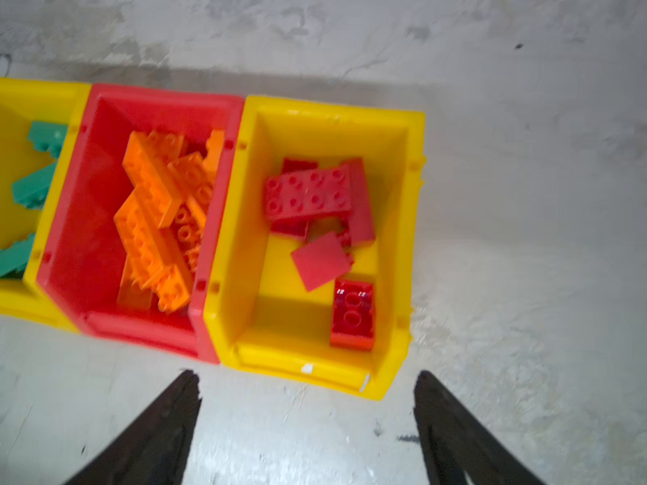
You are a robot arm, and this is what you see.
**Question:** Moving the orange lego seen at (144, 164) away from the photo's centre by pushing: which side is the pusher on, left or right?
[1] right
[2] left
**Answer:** 1

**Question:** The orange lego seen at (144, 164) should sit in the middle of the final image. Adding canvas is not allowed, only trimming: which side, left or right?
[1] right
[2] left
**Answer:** 1

